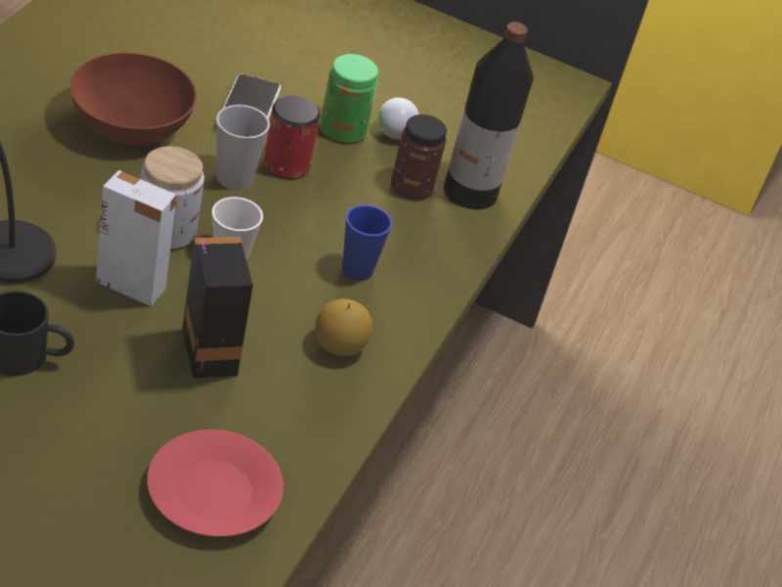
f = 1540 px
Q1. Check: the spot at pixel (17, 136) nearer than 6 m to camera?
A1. yes

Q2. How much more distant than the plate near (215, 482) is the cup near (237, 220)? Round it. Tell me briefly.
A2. Looks like 0.3 m.

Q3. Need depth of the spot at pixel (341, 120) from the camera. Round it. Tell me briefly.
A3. I'd estimate 2.4 m.

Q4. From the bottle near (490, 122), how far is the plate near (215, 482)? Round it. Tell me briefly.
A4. I get 0.7 m.

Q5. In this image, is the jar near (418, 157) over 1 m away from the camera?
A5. yes

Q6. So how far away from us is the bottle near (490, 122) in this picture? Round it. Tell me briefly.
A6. It's about 2.3 m away.

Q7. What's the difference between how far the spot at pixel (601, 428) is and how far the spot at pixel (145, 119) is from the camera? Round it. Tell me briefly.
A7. It's 0.6 m farther away.

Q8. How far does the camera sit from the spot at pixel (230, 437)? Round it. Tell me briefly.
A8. 2.0 m or so.

